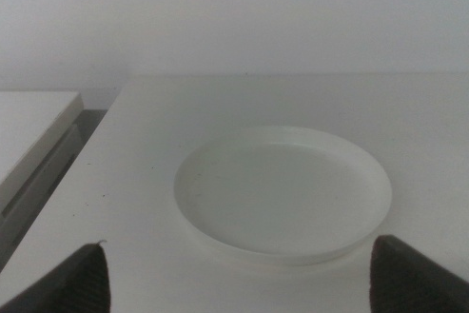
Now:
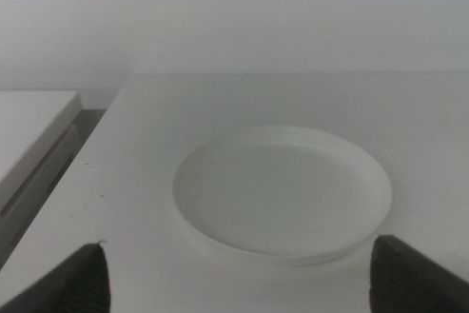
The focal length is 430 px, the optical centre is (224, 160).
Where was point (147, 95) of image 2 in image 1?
[148, 96]
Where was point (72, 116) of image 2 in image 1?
[73, 117]
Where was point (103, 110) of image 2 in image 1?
[104, 111]
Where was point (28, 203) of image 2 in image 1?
[29, 203]
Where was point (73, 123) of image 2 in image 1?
[75, 123]
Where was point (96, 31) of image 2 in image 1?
[97, 32]
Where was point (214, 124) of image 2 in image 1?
[215, 124]
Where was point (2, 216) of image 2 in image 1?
[4, 216]
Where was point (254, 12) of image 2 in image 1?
[255, 13]
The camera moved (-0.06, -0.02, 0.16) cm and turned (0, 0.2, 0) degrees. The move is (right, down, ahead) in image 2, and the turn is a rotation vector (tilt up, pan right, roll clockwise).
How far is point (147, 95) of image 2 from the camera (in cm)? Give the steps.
Same point in image 1: (148, 96)
Lens distortion: small
Without the rotation = (148, 96) rotated by (0, -0.2, 0) degrees = (146, 96)
Shift in x = 146 - 147 = -1 px, too small to triangulate
Depth by eye: about 57.7 cm
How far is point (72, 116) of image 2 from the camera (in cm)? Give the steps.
Same point in image 1: (73, 117)
Lens distortion: small
Without the rotation = (73, 117) rotated by (0, -0.2, 0) degrees = (71, 117)
Shift in x = 71 - 72 = -1 px, too small to triangulate
Depth by eye: about 56.5 cm
